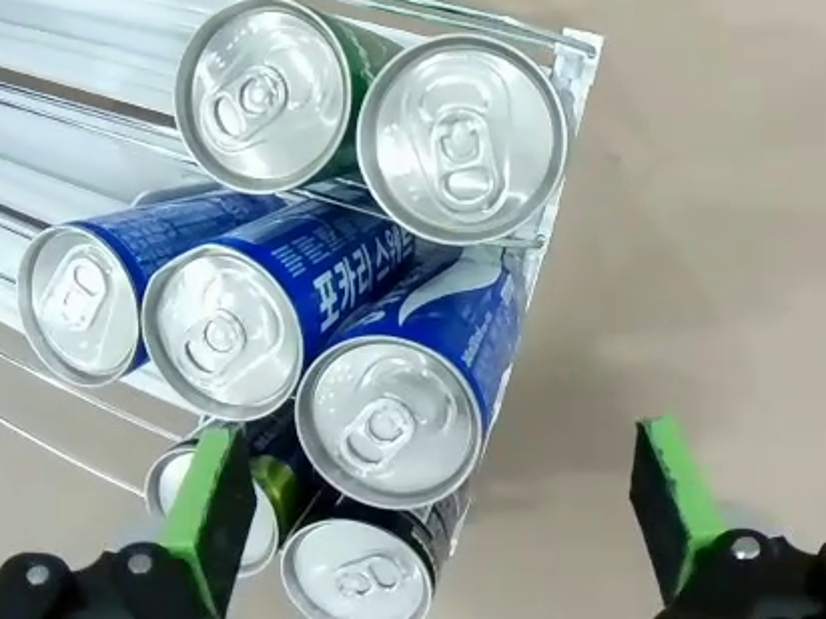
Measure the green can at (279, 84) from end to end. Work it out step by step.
True size: about 5.1 cm
Edge pixels: (238, 188), (309, 9)
Size in pixels = sqrt((309 - 238)^2 + (188 - 9)^2) = 193 px
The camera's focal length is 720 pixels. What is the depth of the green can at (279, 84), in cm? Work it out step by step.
Distance from the camera = focal length * true size / size in pixels = 720 * 5.1 / 193 = 19.0 cm
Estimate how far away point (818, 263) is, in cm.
29.7
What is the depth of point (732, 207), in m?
0.30
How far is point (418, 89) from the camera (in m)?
0.18
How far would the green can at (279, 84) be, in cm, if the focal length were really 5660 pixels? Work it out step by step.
Distance from the camera = focal length * true size / size in pixels = 5660 * 5.1 / 193 = 149.6 cm
